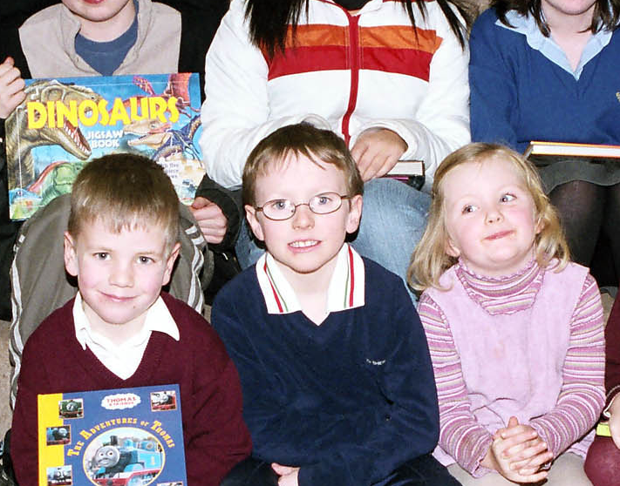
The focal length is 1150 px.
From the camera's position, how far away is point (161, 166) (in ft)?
8.68

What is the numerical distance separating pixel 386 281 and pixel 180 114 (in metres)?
0.73

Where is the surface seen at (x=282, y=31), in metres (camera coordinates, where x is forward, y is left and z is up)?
(2.79, 0.07, 0.50)

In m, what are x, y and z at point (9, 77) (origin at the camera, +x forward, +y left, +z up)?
(2.64, 0.68, 0.37)

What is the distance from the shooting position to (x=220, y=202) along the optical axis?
2645mm

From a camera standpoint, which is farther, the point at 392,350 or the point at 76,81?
the point at 76,81

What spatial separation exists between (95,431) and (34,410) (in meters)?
0.15

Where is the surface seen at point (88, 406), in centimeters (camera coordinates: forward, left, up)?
(206, 40, -29)

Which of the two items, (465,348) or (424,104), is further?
(424,104)

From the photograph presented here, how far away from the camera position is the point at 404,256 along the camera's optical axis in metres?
2.54

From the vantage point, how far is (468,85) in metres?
2.90

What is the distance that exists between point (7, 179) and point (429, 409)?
1.15 m

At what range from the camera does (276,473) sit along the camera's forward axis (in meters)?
2.14

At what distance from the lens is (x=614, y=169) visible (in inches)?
107

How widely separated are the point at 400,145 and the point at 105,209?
813mm

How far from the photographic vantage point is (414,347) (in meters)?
2.20

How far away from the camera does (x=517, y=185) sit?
7.61 feet

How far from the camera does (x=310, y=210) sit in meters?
2.21

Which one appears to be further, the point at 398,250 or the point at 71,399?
the point at 398,250

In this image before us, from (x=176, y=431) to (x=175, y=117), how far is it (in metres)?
0.90

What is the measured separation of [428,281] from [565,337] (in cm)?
30
